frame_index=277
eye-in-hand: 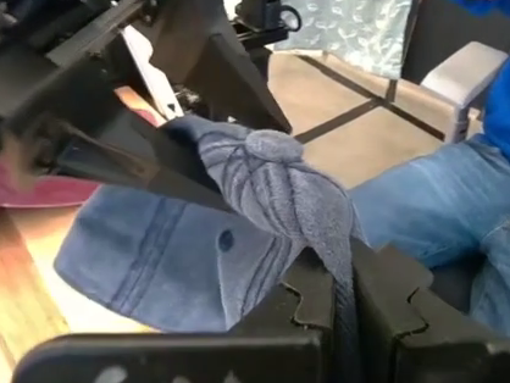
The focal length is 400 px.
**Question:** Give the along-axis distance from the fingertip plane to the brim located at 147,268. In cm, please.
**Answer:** Around 4.8 cm.

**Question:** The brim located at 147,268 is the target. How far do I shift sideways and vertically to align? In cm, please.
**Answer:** Left by 7.8 cm, then down by 3.4 cm.

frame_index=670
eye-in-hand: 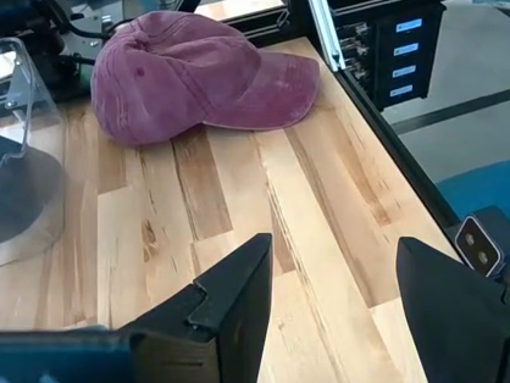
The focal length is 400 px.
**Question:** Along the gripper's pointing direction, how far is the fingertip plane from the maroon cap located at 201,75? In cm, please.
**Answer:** Around 35.8 cm.

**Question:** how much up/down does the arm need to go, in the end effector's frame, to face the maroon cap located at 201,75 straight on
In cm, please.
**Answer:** Up by 2.3 cm.

